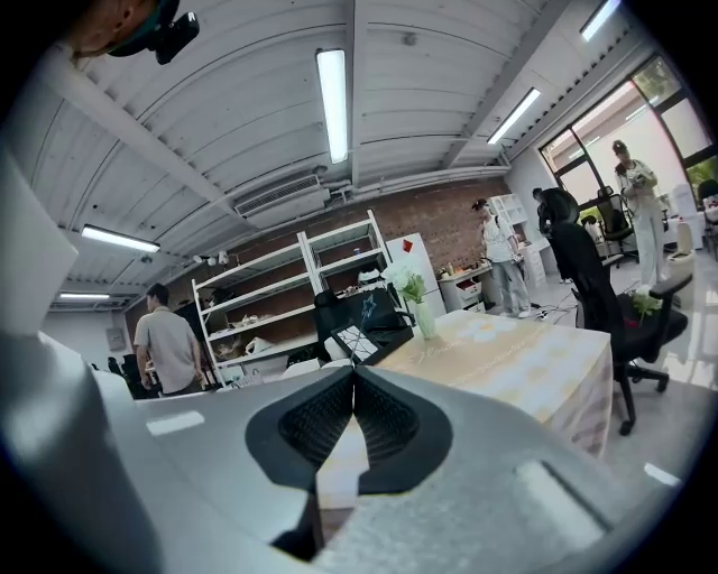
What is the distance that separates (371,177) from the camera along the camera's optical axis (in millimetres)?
2745

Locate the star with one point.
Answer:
(366, 302)

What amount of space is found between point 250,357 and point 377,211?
303.3 cm

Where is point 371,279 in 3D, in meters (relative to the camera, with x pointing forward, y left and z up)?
(2.156, -0.207, 0.044)

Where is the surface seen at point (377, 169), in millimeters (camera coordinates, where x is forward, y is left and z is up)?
(2571, -372, 1941)

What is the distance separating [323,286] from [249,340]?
154.5cm

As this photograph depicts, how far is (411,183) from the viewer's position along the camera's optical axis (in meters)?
2.65

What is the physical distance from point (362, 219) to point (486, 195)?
283.3cm

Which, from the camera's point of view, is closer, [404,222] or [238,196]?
[238,196]

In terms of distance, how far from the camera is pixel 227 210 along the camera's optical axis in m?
1.97

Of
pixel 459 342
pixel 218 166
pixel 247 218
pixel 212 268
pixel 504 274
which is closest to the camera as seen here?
pixel 459 342

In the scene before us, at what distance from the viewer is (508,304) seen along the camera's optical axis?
6.379 ft

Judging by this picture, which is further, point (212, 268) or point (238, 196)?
point (212, 268)

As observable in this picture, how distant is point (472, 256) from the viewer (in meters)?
2.81

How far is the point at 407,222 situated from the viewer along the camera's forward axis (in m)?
2.82

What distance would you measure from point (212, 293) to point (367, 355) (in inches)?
114.06

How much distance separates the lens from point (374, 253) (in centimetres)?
215.5

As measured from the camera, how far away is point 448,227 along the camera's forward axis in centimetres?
283.5
